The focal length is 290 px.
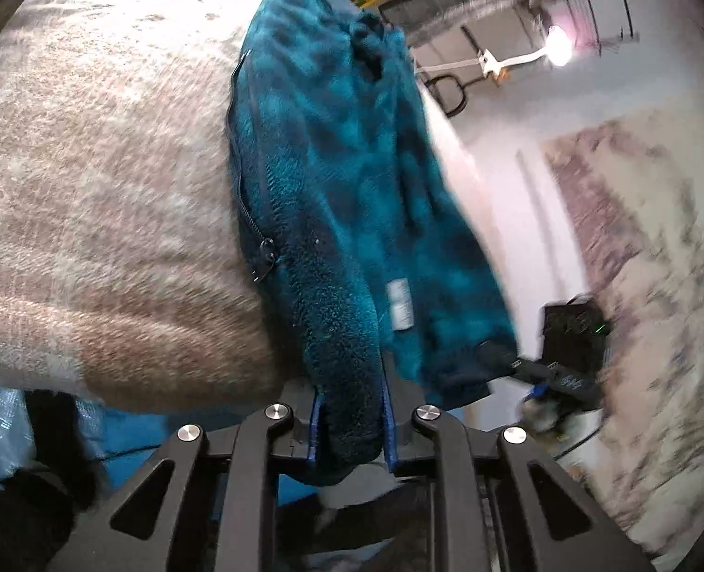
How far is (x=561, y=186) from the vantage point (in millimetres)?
1008

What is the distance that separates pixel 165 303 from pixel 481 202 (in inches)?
30.65

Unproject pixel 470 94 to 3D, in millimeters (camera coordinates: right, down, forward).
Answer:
(772, -1251, 1458)

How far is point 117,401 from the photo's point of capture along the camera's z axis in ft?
0.28

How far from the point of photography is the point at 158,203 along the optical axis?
4.34 inches

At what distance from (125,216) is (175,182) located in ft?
0.11

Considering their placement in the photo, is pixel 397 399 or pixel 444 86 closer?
pixel 397 399

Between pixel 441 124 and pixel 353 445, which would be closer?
pixel 353 445

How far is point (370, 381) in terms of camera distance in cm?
9.5

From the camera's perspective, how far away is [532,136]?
114.1 cm

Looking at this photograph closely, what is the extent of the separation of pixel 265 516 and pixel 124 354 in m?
0.09

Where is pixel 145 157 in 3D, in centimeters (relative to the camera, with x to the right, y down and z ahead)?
(-10.4, -6.5, 10.6)

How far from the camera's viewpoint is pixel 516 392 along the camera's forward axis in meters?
1.04

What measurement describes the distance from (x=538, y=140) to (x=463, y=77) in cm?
61.5

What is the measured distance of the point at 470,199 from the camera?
582 millimetres

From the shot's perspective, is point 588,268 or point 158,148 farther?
point 588,268

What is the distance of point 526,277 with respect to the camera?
1.10 metres
